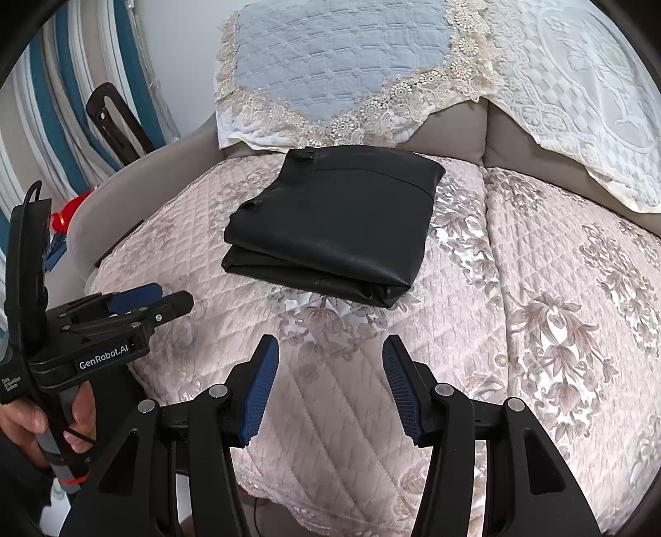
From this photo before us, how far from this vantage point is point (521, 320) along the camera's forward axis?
0.199 m

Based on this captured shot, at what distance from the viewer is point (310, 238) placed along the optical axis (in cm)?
23.0

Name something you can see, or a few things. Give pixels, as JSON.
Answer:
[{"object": "black stand", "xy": [116, 124]}]

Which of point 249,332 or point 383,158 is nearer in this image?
point 249,332

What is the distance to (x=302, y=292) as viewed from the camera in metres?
0.256

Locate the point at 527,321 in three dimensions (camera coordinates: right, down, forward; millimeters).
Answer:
(200, 45, 196)

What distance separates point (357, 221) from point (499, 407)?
7.97 inches

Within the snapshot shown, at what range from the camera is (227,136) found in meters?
0.605

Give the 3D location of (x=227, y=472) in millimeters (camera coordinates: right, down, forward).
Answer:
(-24, 47, 44)

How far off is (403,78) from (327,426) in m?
0.561

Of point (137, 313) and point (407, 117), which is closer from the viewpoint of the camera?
point (137, 313)

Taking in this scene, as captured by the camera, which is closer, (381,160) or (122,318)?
(122,318)

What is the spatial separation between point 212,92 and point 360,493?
1511mm

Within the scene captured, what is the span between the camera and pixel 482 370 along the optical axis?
6.94 inches

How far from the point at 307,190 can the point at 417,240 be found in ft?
0.436

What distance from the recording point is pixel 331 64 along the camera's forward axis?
0.412 metres

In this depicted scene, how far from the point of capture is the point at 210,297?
26.7 centimetres

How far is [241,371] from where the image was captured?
8.8 centimetres
